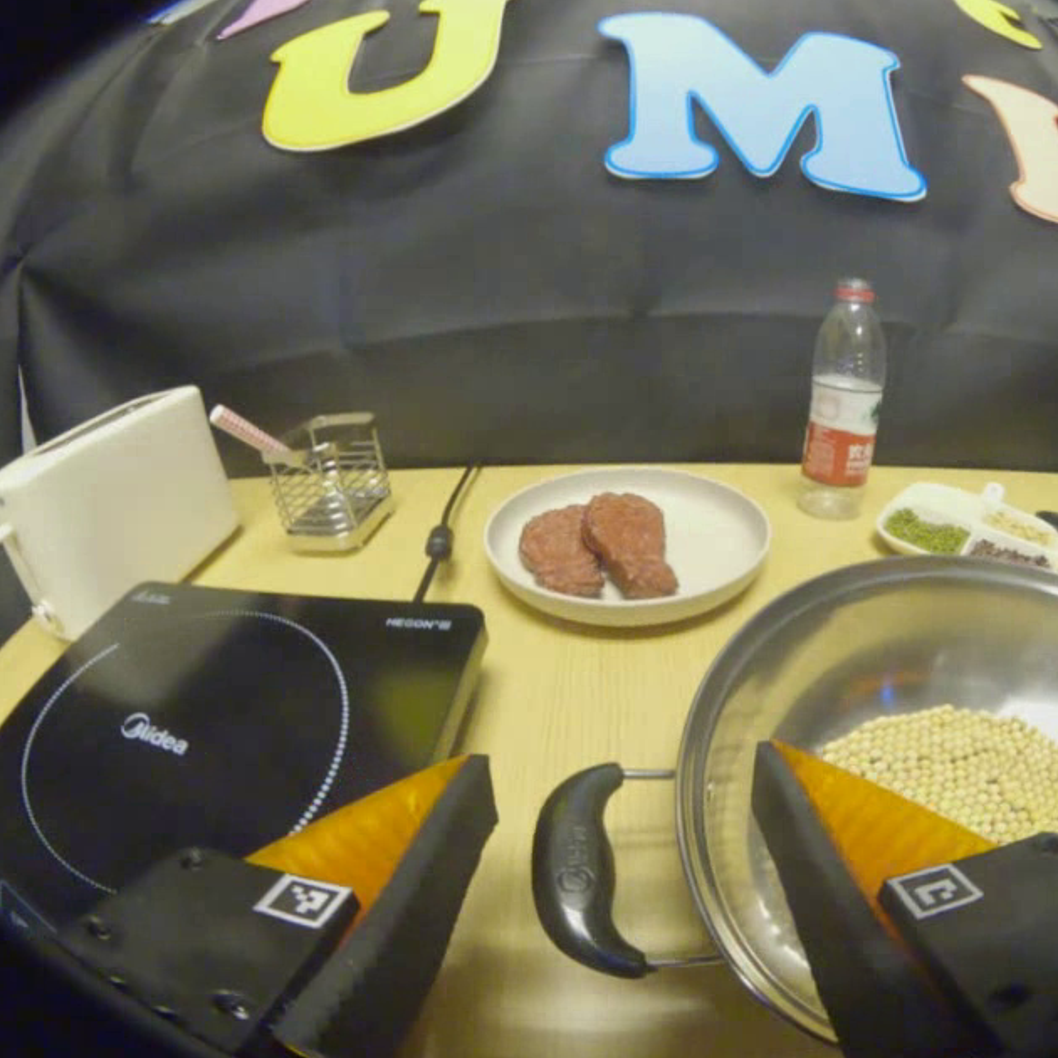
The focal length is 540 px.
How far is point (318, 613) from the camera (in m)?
0.270
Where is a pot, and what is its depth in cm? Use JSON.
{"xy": [902, 635], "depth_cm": 24.6}
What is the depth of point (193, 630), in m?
0.250
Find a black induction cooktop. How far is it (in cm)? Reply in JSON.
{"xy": [239, 706], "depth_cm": 20.2}
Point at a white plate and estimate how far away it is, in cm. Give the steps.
Pixel: (716, 521)
Endpoints: (486, 546), (768, 546)
Apparent span = 768 - 486 = 282 px
Actual span ≈ 21.6 cm
Depth = focal length * actual span / apparent span = 540 * 21.6 / 282 = 41.4 cm
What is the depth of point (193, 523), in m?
0.398
